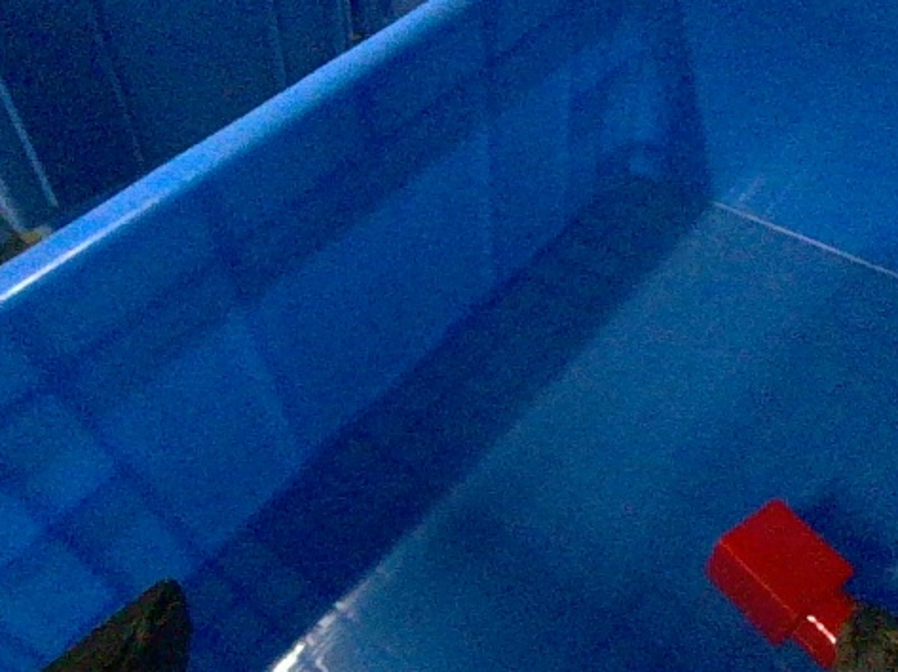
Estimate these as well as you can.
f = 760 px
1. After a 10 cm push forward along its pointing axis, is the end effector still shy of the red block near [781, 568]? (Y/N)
Y
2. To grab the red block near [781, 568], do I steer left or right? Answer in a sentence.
In this image, the red block near [781, 568] sits on the gripper's right.
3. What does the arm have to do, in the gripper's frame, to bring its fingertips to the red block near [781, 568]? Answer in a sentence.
Shift 11.4 cm to the right, 12.1 cm down and 13.3 cm forward.
